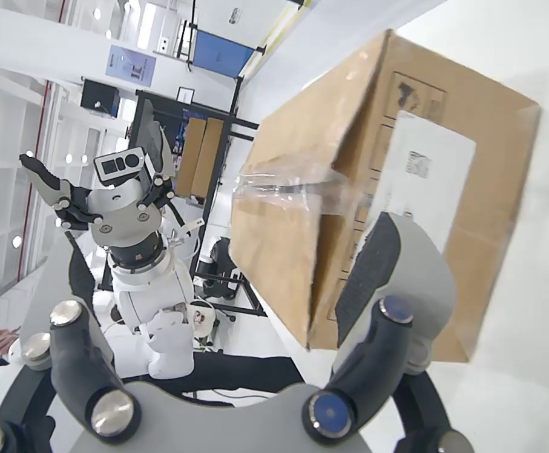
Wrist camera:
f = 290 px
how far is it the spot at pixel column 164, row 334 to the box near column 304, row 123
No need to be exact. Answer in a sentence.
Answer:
It comes to 330 millimeters.
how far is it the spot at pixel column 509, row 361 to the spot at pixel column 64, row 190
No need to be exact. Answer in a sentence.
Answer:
It comes to 406 millimeters.
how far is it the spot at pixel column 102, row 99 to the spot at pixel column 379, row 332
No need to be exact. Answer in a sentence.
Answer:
It comes to 4354 millimeters.
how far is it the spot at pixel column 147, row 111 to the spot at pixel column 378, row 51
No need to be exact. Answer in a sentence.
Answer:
It comes to 1010 millimeters.
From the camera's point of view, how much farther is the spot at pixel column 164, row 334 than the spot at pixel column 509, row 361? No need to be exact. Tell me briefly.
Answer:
149 millimeters.
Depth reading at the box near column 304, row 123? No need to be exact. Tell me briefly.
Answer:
Roughly 301 millimeters.
